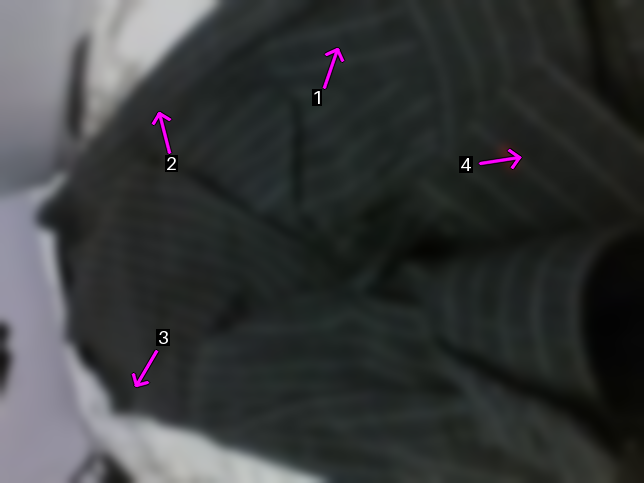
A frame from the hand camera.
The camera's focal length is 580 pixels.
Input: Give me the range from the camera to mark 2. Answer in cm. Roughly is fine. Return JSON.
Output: {"answer_cm": 32}
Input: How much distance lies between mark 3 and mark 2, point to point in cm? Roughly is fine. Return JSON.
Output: {"answer_cm": 23}
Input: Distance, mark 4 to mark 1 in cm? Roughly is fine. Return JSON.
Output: {"answer_cm": 9}
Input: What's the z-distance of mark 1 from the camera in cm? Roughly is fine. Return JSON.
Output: {"answer_cm": 19}
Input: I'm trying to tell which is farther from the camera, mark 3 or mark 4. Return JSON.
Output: {"answer": "mark 3"}
